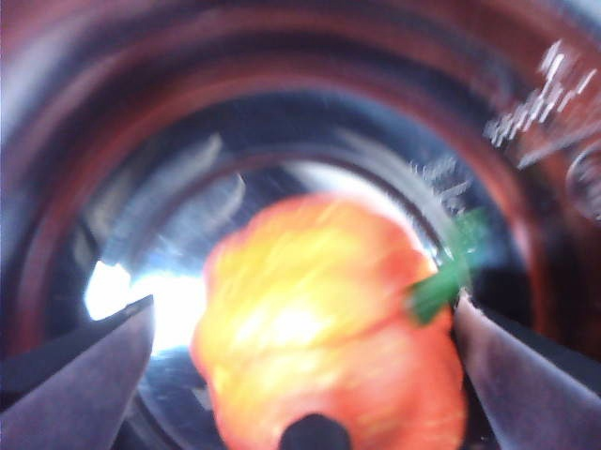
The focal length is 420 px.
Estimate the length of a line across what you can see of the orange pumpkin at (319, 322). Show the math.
Real size ≈ 6.5 cm
Edge pixels: (200, 322), (451, 322)
Apparent size = 451 − 200 = 251 px
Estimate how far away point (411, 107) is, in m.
0.158
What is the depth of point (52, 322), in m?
0.150
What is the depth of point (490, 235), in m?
0.159
